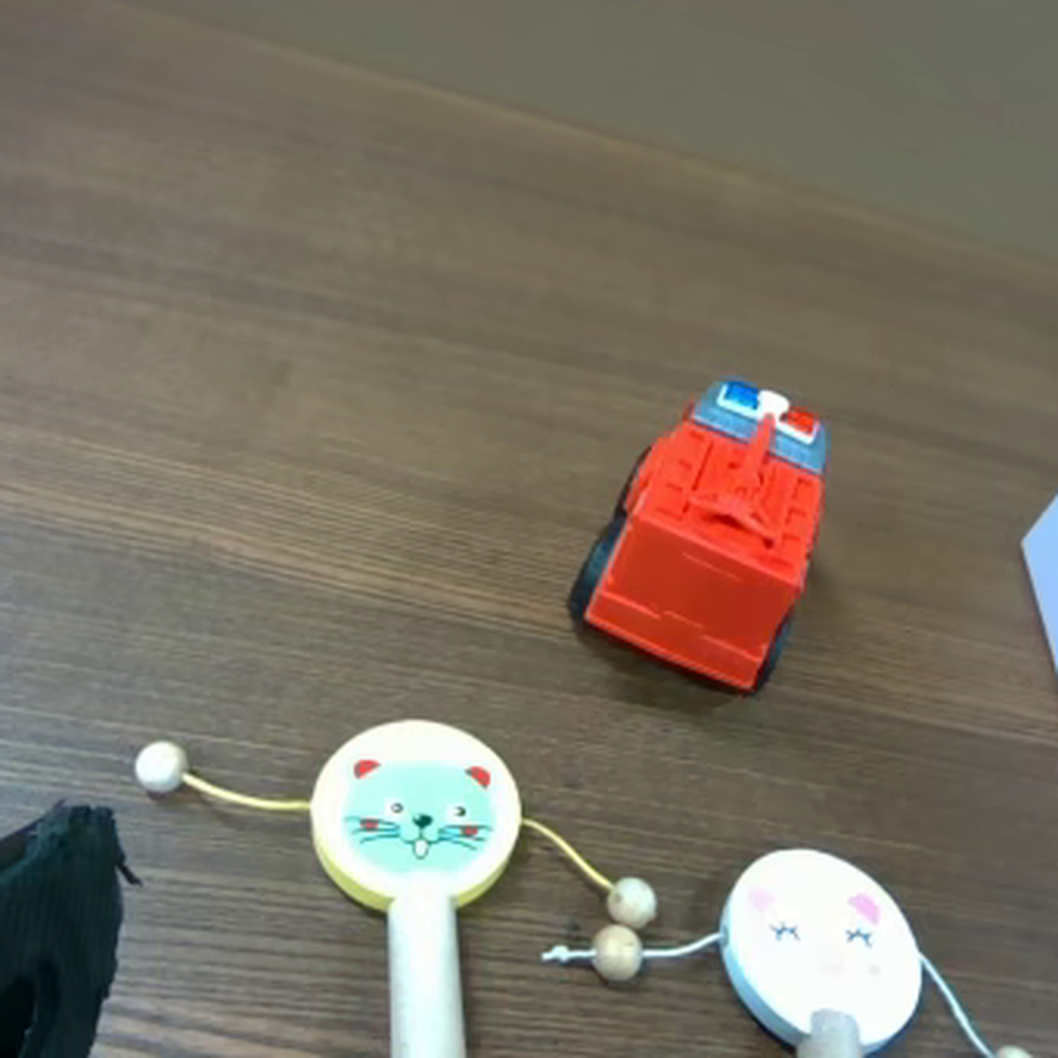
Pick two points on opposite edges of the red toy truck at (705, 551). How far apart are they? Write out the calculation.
Actual size ≈ 8.2 cm
Edge pixels: (661, 655), (774, 396)
Apparent size = √((774 - 661)² + (655 - 396)²) = 283 px
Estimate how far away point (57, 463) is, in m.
0.304
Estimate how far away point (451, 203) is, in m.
0.483
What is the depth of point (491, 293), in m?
0.433
